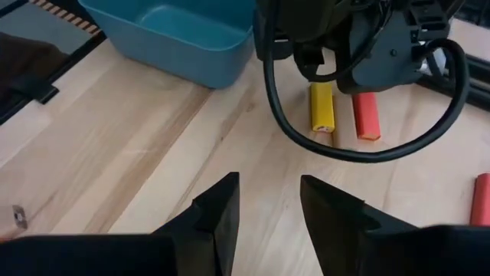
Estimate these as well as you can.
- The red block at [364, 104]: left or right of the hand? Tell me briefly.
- Right.
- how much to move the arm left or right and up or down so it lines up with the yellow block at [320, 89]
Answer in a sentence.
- Correction is 84 mm to the right and 4 mm up.
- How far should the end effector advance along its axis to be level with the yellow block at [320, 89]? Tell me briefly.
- 226 mm along the approach axis.
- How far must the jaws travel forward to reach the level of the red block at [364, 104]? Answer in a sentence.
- I'd say 211 mm.
